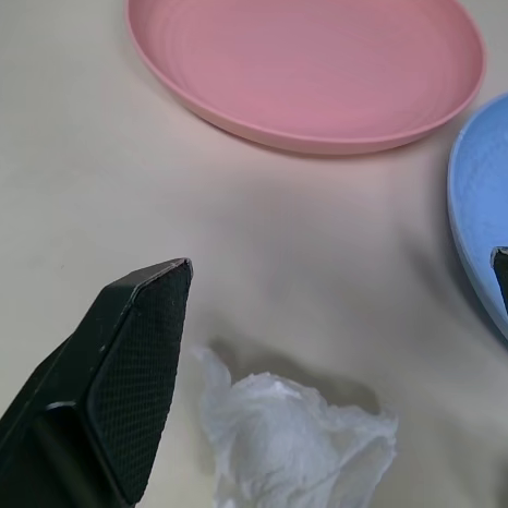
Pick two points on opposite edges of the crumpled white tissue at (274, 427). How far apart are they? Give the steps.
Actual size: about 5.6 cm
Opposite edges: (203, 427), (397, 427)
Size in the image = 397 - 203 = 194 px
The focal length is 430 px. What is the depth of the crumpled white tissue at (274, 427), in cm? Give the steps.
Distance = focal length * actual size / size in the image = 430 * 5.6 / 194 = 12.4 cm
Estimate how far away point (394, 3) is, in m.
0.292
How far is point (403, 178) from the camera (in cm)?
20.5
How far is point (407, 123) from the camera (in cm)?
22.0
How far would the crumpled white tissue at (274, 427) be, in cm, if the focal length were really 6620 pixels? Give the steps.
Distance = focal length * actual size / size in the image = 6620 * 5.6 / 194 = 191.1 cm
